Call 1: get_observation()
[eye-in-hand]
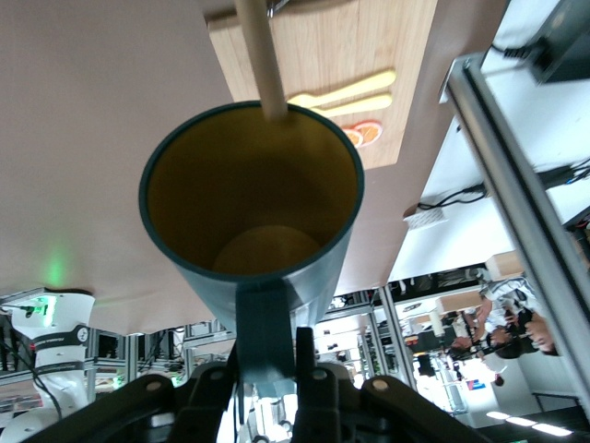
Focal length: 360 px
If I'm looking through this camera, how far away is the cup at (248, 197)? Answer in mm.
about 195 millimeters

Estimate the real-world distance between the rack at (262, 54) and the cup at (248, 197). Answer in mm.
about 82 millimeters

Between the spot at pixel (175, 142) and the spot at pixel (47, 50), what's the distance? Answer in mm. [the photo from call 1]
about 327 millimeters

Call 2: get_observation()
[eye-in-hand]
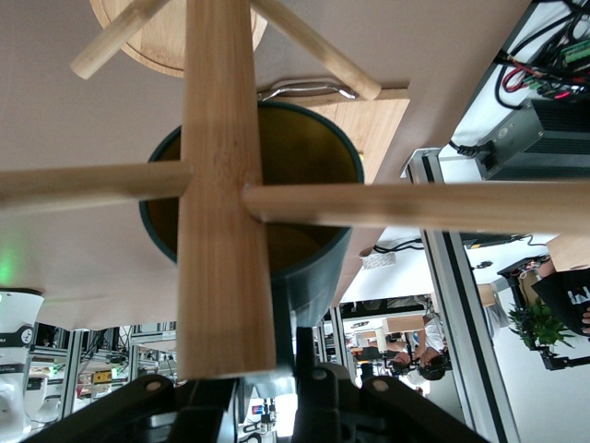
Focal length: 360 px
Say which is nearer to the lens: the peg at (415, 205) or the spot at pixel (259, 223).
the peg at (415, 205)

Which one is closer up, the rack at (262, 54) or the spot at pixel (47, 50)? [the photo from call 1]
the rack at (262, 54)

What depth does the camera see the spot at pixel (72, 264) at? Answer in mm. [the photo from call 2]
about 824 millimeters

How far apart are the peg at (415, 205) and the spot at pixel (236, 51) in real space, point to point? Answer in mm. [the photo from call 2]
about 78 millimeters

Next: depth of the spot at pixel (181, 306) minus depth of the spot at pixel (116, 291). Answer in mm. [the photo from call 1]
about 294 millimeters

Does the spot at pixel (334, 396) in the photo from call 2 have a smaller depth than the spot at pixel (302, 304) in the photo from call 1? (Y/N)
Y

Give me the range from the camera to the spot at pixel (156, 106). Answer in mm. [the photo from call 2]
about 396 millimeters

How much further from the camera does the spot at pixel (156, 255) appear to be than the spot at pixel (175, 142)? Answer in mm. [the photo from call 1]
about 723 millimeters

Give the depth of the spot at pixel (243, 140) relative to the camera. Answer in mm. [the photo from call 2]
about 101 millimeters

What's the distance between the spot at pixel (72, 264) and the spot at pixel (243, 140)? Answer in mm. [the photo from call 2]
about 891 millimeters

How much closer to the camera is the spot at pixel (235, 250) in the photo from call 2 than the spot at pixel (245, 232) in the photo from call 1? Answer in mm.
129 millimeters

